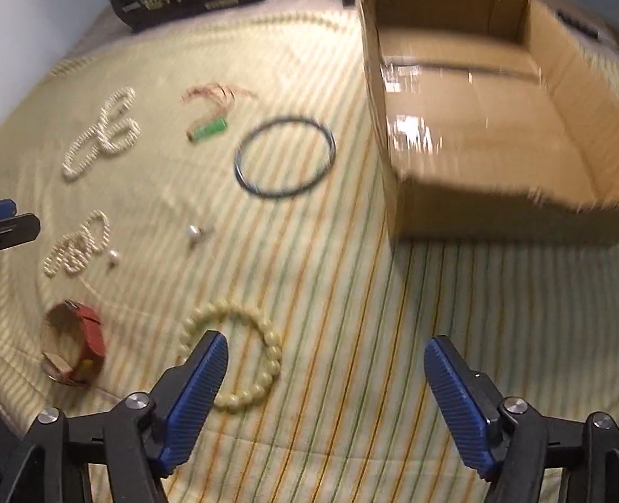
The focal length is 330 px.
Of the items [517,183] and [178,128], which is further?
[178,128]

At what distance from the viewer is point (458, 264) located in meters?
0.171

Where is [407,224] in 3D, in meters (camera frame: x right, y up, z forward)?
(0.047, 0.013, 0.154)

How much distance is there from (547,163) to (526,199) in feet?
0.359

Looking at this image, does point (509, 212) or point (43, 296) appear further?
point (43, 296)

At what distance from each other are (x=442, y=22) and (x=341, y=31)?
0.105 metres

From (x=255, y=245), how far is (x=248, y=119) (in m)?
0.112

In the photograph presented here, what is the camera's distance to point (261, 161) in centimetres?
22.2

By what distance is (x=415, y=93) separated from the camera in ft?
0.737

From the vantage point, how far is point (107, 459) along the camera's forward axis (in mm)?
51

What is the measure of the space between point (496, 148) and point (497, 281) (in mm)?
94

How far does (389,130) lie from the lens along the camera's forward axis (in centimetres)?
21.0

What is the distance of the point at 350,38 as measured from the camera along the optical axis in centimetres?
27.6

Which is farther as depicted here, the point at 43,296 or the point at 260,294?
the point at 43,296

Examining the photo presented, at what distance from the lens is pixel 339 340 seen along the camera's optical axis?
0.547 feet

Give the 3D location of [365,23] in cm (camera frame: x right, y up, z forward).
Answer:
(3.8, 16.1, 19.2)

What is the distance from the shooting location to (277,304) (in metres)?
0.180

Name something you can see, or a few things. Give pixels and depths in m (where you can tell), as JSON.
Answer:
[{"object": "cardboard box", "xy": [509, 212], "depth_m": 0.127}, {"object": "bracelet", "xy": [261, 358]}]
